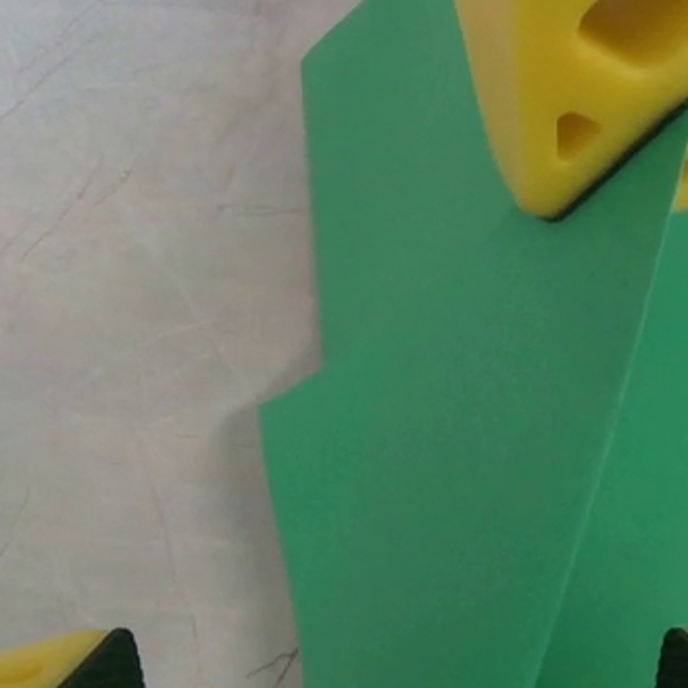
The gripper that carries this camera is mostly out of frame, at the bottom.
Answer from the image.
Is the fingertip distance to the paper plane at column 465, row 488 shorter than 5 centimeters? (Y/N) Y.
